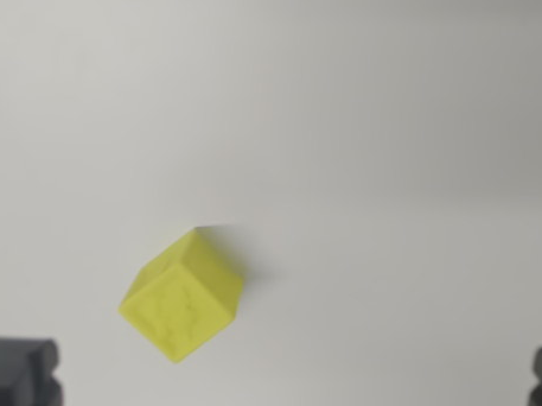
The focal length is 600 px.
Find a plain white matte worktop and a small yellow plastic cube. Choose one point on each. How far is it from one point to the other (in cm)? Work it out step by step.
Plain white matte worktop: pixel (410, 90), depth ≈ 38.4 cm
Small yellow plastic cube: pixel (184, 296), depth ≈ 38.3 cm
Gap across the image ≈ 19.5 cm
Depth gap = 38.4 − 38.3 = 0.1 cm
Total distance = √(gap across the image² + depth gap²) = √(19.5² + 0.1²) = 19.5 cm
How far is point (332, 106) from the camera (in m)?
0.389
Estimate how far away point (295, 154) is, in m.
0.401
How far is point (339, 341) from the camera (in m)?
0.456
